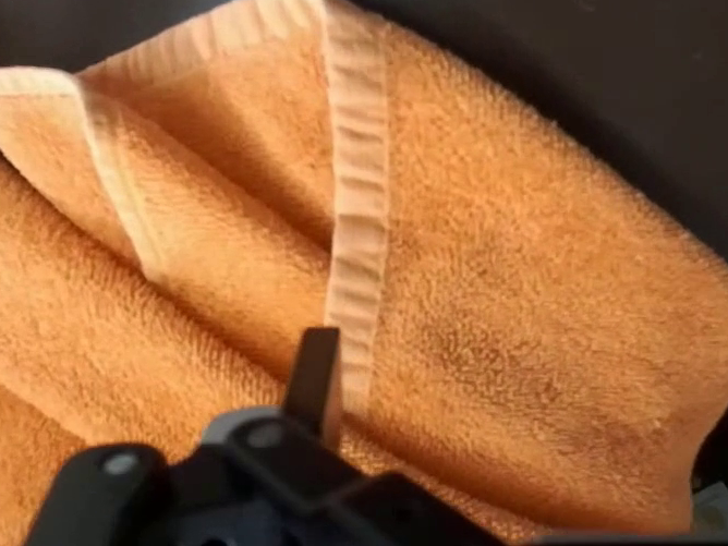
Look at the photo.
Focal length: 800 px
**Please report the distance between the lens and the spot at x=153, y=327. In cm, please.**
Approximately 22.3 centimeters

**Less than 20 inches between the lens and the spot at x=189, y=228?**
Yes

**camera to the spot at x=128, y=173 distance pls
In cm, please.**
Approximately 21.4 centimeters

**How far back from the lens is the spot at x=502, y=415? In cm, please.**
Approximately 21.6 centimeters

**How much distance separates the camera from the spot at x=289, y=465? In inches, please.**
Approximately 4.3 inches

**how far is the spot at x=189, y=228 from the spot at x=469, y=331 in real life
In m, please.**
Approximately 0.080 meters

